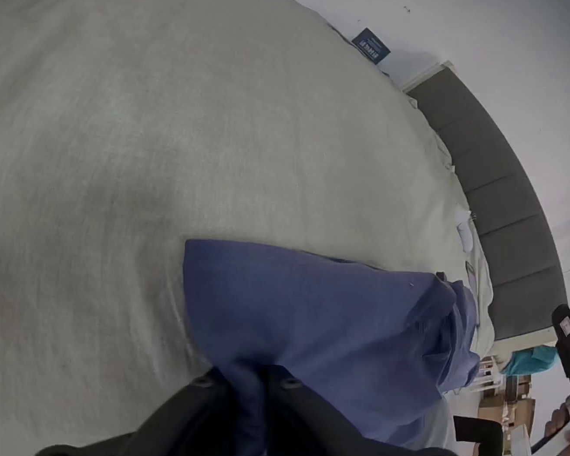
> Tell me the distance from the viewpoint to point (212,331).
Its depth is about 4.0 inches.
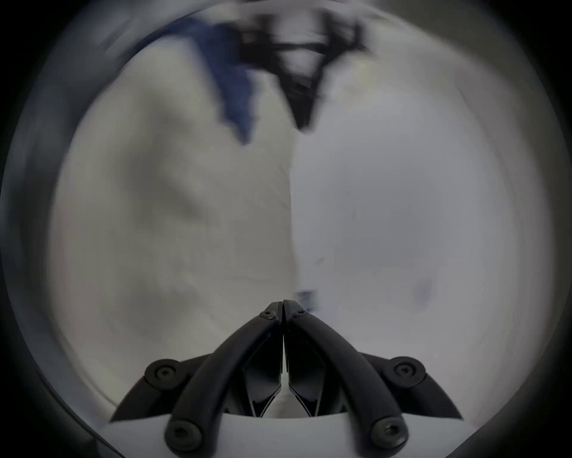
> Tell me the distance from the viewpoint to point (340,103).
Its depth is about 51.5 inches.
